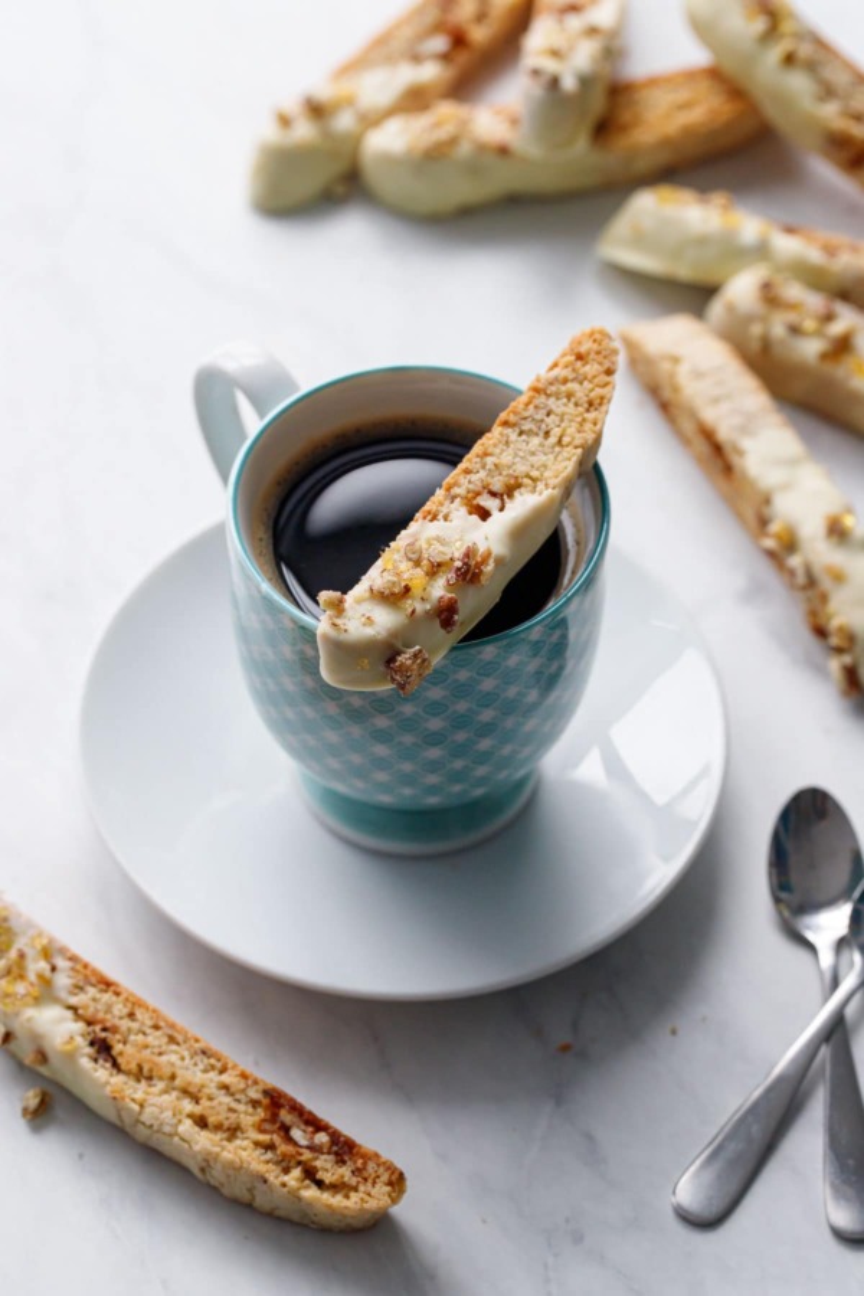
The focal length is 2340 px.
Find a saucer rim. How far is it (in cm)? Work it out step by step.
Position in the image: (424, 994)
Endpoints: (84, 781), (706, 838)
Size in the image = sqrt((706 - 84)^2 + (838 - 781)^2) = 625 px
Physical size: about 13.5 cm
Distance = focal length * physical size / size in the image = 2340 * 13.5 / 625 = 50.5 cm
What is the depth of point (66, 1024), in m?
0.494
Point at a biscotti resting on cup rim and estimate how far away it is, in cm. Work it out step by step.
Position in the image: (471, 530)
Endpoints: (344, 686), (615, 346)
Size in the image = sqrt((615 - 344)^2 + (686 - 346)^2) = 435 px
Physical size: about 8.4 cm
Distance = focal length * physical size / size in the image = 2340 * 8.4 / 435 = 45.2 cm
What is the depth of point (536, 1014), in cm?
51.4
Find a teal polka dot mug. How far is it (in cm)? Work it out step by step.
Position in the image: (467, 694)
Endpoints: (246, 344), (484, 837)
Size in the image = sqrt((484 - 246)^2 + (837 - 344)^2) = 547 px
Physical size: about 11.4 cm
Distance = focal length * physical size / size in the image = 2340 * 11.4 / 547 = 48.8 cm
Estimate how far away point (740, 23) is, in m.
0.674
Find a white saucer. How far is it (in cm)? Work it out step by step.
Position in the image: (376, 903)
Endpoints: (87, 782), (709, 821)
Size in the image = sqrt((709 - 87)^2 + (821 - 782)^2) = 623 px
Physical size: about 13.8 cm
Distance = focal length * physical size / size in the image = 2340 * 13.8 / 623 = 51.8 cm
